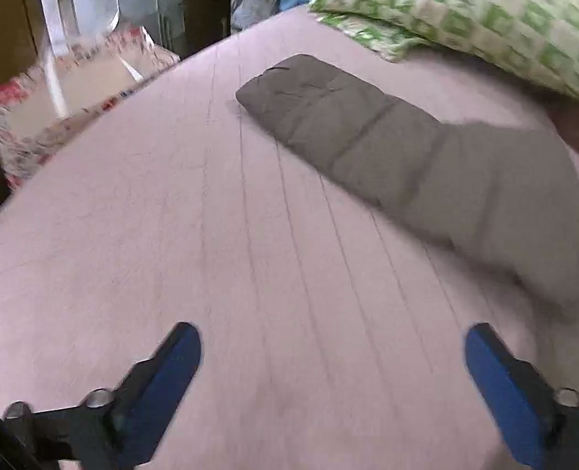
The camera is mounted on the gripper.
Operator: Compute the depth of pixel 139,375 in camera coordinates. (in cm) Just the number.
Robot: 7.9
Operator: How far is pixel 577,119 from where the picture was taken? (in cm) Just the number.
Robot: 40.0
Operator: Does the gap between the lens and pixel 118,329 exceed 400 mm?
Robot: No
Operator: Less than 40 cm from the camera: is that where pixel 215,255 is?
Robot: Yes
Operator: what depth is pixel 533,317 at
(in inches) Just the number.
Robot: 8.6
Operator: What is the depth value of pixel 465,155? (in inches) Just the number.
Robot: 11.3
